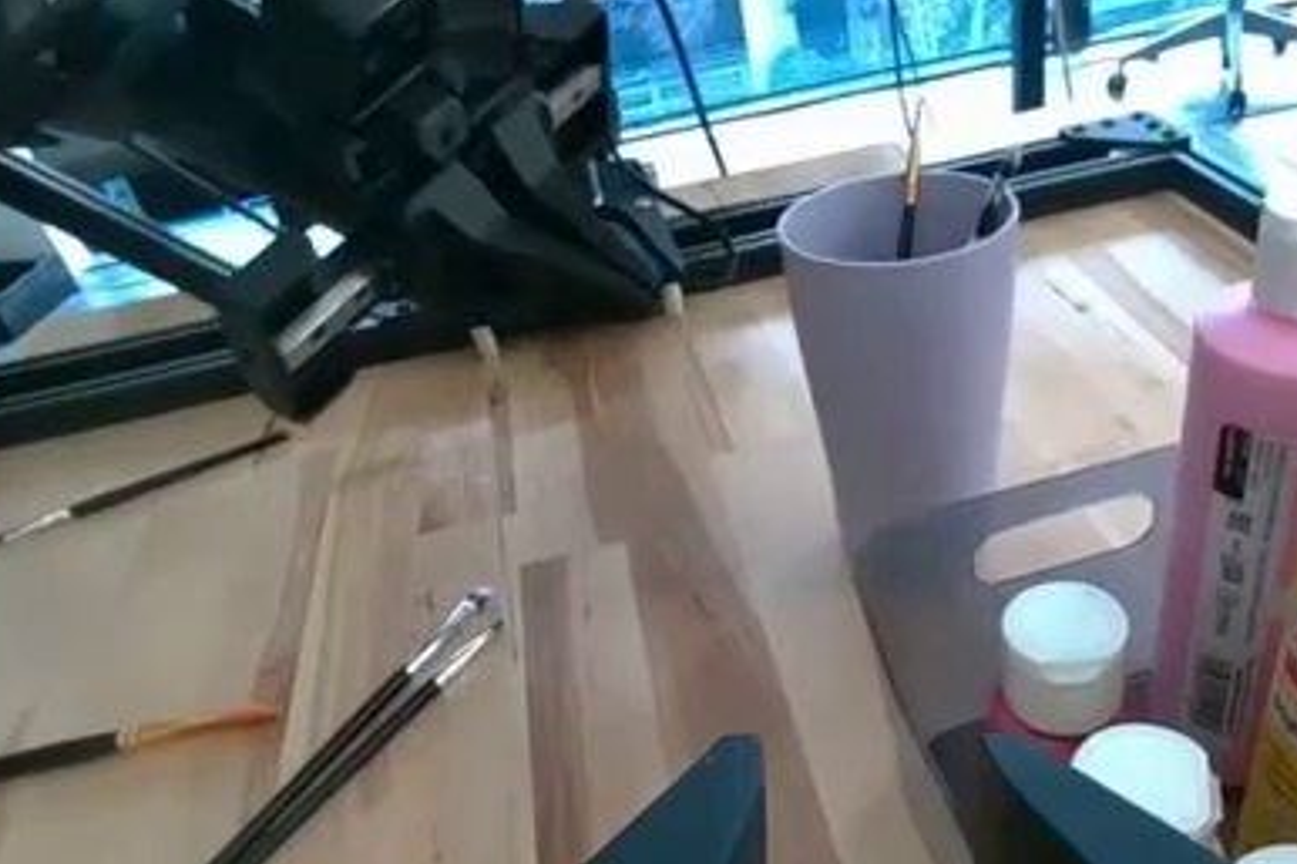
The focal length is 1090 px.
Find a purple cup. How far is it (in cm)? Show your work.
Pixel: (905, 321)
Edges: (809, 373), (1011, 337)
Apparent size = √((1011 − 809)² + (373 − 337)²) = 205 px
Real size ≈ 6.7 cm
Depth = focal length × real size / apparent size = 1090 × 6.7 / 205 = 35.6 cm
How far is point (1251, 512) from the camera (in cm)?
25.4
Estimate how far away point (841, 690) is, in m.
0.369
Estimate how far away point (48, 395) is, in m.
0.596
